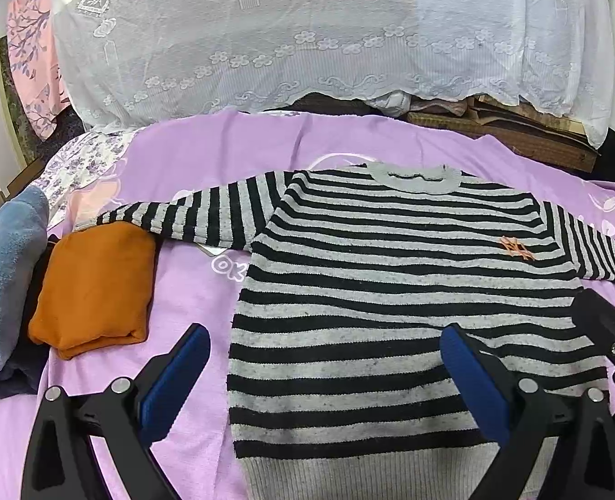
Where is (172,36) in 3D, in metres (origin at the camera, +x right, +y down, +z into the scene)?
(-0.375, -0.567, 0.523)

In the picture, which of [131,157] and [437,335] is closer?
[437,335]

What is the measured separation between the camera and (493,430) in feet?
0.189

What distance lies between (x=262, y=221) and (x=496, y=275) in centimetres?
28.0

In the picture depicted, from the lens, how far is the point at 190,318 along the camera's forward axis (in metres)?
0.240

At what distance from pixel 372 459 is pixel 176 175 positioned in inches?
19.32

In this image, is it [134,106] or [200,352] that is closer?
[200,352]

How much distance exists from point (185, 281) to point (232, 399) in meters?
0.136

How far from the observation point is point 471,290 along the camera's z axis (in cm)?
25.1

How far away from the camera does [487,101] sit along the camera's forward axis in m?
0.542

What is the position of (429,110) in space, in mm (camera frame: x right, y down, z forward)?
(315, -368, 617)

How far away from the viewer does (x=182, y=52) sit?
56.0 centimetres

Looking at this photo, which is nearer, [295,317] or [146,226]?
[295,317]

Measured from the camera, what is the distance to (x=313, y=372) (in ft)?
0.675

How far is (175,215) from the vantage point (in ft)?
1.031

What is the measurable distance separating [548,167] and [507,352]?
484mm

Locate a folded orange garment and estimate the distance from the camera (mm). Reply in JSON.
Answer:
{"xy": [95, 287], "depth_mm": 210}

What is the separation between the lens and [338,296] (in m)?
0.261

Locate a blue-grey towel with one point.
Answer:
[2,278]
